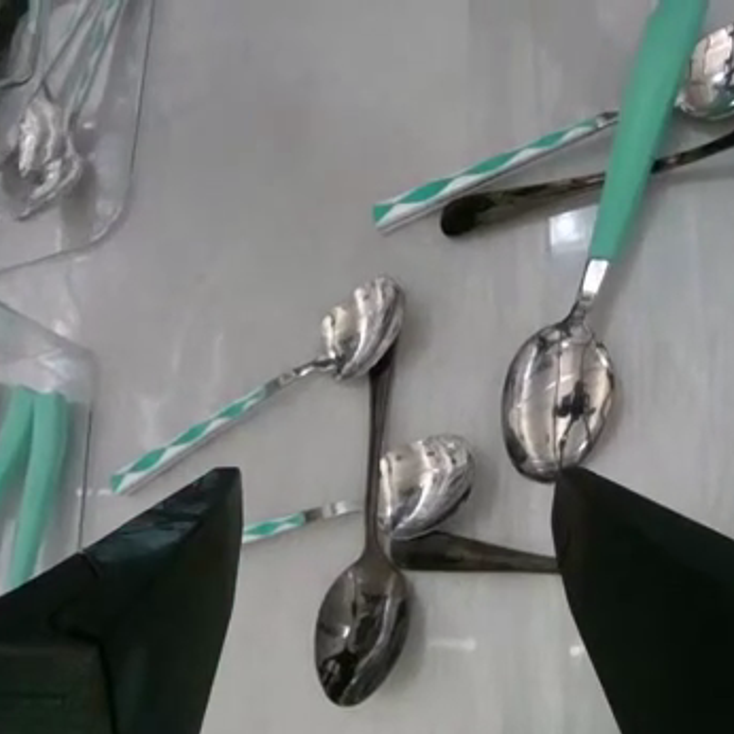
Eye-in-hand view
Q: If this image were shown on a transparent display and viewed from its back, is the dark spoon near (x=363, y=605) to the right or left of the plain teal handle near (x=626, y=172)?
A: right
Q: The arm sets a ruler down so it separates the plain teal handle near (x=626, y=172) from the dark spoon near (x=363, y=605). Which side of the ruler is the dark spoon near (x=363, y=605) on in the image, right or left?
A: left
